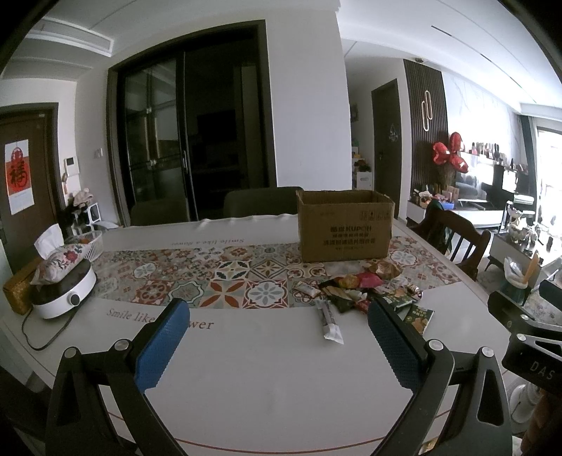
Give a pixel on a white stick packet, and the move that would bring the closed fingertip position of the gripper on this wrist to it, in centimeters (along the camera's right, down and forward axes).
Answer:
(329,321), offset (8.3, 10.1, 19.7)

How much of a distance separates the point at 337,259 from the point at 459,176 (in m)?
2.96

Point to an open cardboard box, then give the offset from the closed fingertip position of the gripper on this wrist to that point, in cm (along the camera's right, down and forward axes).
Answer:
(344,225), offset (15.5, -6.4, 35.7)

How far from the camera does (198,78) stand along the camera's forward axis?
1384 millimetres

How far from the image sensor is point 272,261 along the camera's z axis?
561 millimetres

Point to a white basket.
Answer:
(91, 243)

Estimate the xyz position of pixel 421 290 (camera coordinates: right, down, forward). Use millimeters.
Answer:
(291, 106, 361)

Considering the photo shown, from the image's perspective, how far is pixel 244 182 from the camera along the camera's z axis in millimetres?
1798

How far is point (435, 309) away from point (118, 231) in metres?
1.31

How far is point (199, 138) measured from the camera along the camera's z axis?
1611 millimetres

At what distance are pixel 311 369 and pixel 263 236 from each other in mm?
508

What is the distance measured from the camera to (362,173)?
350.6 centimetres

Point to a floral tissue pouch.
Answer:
(59, 259)

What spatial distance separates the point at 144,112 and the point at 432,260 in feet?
7.41

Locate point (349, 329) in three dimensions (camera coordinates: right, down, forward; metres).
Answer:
(0.117, 0.151, 0.323)

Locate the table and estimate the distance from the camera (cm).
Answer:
[266, 368], 26.8 cm

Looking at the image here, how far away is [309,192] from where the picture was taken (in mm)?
603

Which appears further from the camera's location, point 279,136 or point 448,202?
point 448,202

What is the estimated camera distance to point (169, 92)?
1386mm

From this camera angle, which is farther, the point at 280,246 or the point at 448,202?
the point at 448,202

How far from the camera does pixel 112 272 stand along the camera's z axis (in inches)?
20.92

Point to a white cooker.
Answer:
[63,291]
